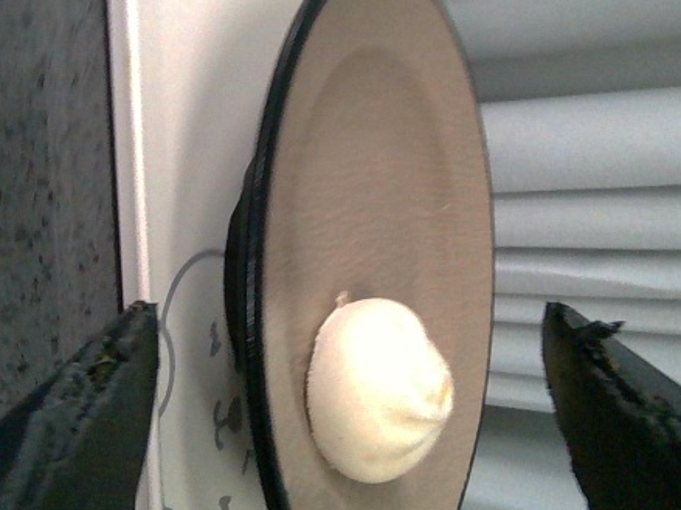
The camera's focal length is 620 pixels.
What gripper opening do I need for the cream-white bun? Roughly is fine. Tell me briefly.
The cream-white bun measures 48 mm across.
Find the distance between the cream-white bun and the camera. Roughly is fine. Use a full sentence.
The range from the camera to the cream-white bun is 188 mm.
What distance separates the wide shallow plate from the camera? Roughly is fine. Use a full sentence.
Looking through the camera, the wide shallow plate is about 245 mm away.
